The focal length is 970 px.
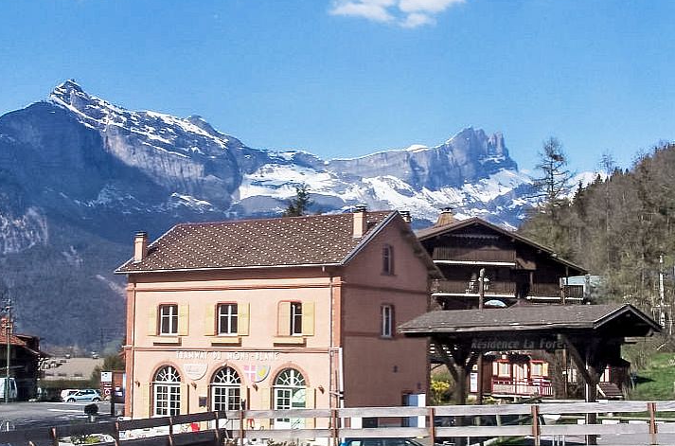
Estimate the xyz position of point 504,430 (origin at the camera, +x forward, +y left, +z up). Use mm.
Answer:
(20956, -3608, -4490)

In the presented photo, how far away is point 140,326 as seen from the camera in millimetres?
43110

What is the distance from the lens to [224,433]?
77.4 feet

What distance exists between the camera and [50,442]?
1901 centimetres

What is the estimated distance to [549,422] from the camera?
3423 cm

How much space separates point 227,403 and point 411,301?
939cm

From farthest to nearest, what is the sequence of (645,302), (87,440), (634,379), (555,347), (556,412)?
1. (645,302)
2. (634,379)
3. (87,440)
4. (555,347)
5. (556,412)

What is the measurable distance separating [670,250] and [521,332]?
4958cm

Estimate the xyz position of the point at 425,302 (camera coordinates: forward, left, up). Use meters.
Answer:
(44.50, -4.05, -3.66)

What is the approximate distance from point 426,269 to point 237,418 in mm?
22371

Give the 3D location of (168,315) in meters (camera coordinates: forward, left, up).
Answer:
(42.58, 7.46, -4.09)

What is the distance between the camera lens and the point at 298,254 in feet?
130

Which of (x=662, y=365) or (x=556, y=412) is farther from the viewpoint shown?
(x=662, y=365)

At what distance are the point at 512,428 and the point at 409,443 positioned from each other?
2.94 meters

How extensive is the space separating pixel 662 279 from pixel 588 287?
15.4 ft

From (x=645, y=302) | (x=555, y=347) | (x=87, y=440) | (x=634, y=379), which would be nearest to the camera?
(x=555, y=347)

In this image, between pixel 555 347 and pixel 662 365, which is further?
pixel 662 365

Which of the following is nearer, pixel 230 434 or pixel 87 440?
pixel 230 434

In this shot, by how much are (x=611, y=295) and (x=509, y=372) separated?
38.0 ft

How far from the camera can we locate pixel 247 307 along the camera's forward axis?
40180 mm

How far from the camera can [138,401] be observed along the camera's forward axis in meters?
42.5

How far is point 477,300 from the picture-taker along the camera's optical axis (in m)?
68.6

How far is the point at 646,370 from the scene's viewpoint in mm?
54772
